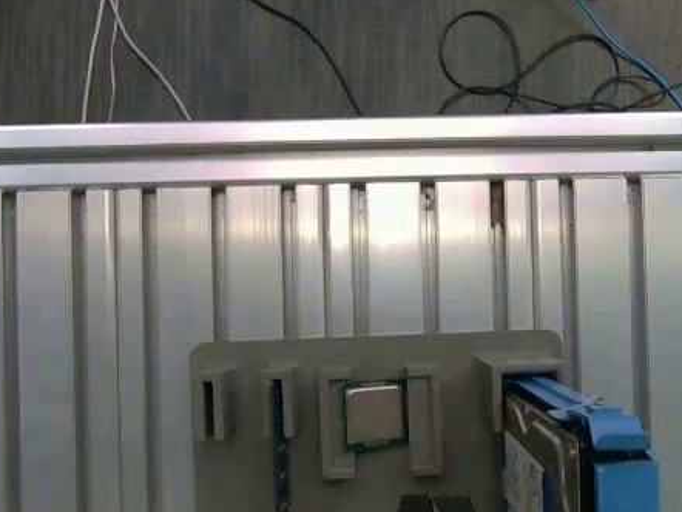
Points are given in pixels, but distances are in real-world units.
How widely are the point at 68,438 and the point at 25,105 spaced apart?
1.10 meters

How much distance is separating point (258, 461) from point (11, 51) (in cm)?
123.3

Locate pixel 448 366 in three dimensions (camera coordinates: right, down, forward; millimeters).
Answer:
(60, 61, 334)

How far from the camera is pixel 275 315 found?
35.3 centimetres

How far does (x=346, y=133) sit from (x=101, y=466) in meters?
0.24

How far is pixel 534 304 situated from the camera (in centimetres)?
34.5

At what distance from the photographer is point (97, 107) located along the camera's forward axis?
126.0 centimetres

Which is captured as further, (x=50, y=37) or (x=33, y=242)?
(x=50, y=37)

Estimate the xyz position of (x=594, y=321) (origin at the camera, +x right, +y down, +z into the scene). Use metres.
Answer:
(0.146, 0.038, 0.341)

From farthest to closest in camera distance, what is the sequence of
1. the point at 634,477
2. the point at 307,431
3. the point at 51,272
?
the point at 51,272 → the point at 307,431 → the point at 634,477

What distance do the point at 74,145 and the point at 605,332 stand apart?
323mm

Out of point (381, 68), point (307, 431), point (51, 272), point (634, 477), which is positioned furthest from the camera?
point (381, 68)

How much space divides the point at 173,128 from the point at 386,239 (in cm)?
13.8

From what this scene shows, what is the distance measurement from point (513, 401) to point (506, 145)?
154 millimetres

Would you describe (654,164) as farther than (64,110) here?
No

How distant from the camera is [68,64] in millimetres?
1271

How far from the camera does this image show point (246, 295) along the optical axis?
0.35 meters

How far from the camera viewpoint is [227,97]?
48.80 inches

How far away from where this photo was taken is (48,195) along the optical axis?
1.201 ft

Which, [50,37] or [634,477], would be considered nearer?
[634,477]

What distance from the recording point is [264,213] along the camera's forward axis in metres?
0.36

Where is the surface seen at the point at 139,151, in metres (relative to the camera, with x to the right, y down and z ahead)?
(-0.115, -0.060, 0.367)

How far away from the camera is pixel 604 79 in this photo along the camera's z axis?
119.1 cm
